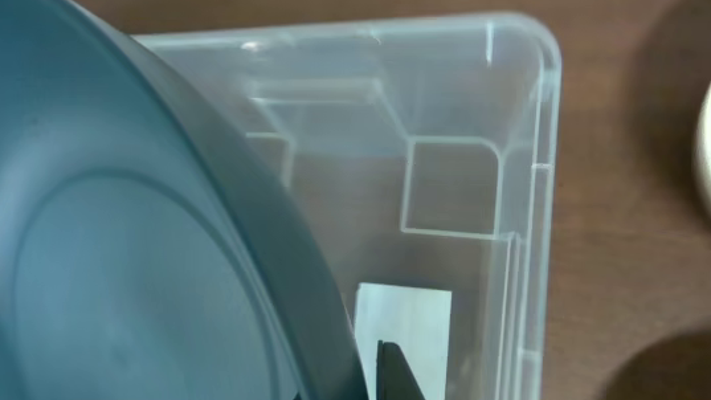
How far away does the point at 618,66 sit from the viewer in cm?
32.3

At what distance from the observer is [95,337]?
128 millimetres

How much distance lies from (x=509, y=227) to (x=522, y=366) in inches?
5.81

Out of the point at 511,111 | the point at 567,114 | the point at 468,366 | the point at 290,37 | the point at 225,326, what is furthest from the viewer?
the point at 567,114

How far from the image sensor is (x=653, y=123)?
1.013ft

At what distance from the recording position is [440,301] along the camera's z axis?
317mm

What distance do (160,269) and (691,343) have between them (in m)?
0.322

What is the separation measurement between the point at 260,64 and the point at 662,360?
322 mm

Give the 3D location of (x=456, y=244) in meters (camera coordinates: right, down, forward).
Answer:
(0.075, 0.033, 0.323)

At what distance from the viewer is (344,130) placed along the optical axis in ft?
1.112

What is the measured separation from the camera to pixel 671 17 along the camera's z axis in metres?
0.321

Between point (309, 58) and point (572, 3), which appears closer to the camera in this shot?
point (309, 58)

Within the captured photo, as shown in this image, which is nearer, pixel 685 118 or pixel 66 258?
pixel 66 258

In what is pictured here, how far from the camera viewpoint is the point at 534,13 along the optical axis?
0.349m

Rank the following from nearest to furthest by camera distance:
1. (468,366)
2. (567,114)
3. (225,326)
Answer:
(225,326)
(468,366)
(567,114)

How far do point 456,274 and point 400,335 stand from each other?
0.202 feet

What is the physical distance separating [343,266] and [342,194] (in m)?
0.059

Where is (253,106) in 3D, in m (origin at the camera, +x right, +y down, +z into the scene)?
(-0.078, -0.071, 0.329)

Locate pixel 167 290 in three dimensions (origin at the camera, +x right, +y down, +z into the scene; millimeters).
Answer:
(-52, 25, 117)

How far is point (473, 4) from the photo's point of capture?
364 mm

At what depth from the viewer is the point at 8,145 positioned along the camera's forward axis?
128 mm

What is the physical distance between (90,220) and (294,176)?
24.7 centimetres

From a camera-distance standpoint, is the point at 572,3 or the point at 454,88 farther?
the point at 572,3
